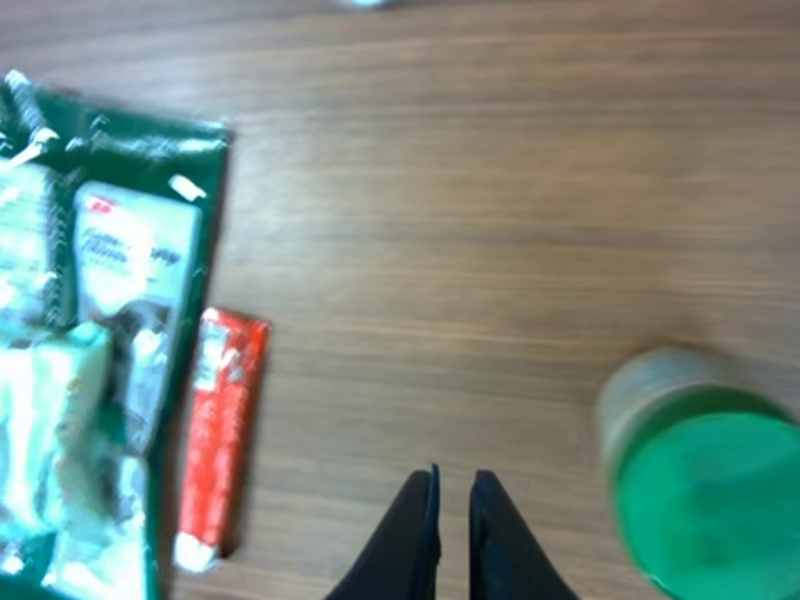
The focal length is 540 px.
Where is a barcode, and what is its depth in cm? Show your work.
Position in the image: (212, 332)
Endpoints: (206, 391), (215, 323)
Size in pixels = sqrt((215 - 206)**2 + (391 - 323)**2) = 69 px
Actual size ~ 3.4 cm
Depth = focal length * actual size / size in pixels = 540 * 3.4 / 69 = 26.6 cm
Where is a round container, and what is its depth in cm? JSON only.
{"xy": [727, 477], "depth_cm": 13.4}
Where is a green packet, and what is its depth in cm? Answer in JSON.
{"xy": [97, 175], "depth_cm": 26.1}
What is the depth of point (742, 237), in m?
0.22
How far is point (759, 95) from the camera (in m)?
0.21
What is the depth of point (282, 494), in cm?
28.2
